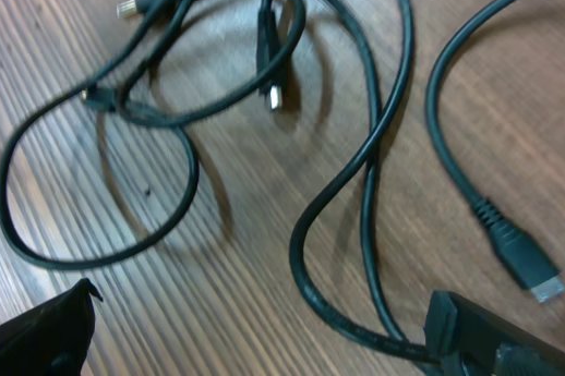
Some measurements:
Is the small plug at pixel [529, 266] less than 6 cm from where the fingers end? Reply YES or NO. NO
